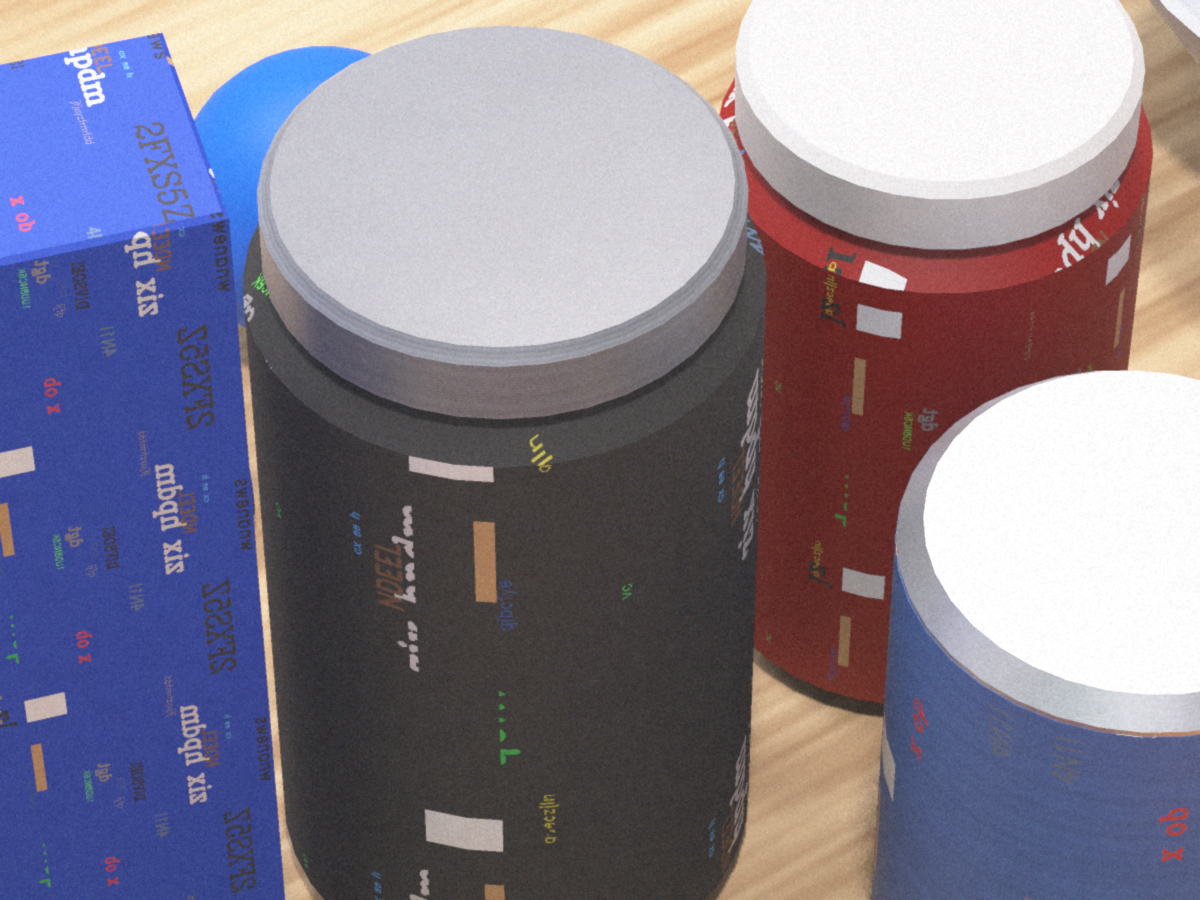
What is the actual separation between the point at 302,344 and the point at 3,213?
77 mm

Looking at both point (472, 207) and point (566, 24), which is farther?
point (566, 24)

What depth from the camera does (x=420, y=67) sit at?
2.344ft

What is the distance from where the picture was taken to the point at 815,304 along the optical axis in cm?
75.2

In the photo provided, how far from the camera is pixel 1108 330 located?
2.521 ft

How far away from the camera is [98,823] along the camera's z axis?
2.324 feet

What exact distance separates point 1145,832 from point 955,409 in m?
0.092

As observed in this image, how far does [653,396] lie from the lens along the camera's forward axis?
68.9 centimetres

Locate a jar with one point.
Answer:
[919,265]

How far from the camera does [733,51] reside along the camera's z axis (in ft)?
3.089

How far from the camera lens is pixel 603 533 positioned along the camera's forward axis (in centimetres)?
69.9

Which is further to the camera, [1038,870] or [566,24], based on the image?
[566,24]

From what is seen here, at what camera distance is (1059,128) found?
738 millimetres

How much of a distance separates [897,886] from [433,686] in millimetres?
84

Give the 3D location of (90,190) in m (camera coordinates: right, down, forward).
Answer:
(-0.069, -0.035, 0.629)

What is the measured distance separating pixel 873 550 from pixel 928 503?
0.081m

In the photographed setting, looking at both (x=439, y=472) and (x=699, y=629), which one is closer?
(x=439, y=472)

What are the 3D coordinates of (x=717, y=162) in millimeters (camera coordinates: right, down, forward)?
(18, -43, 700)
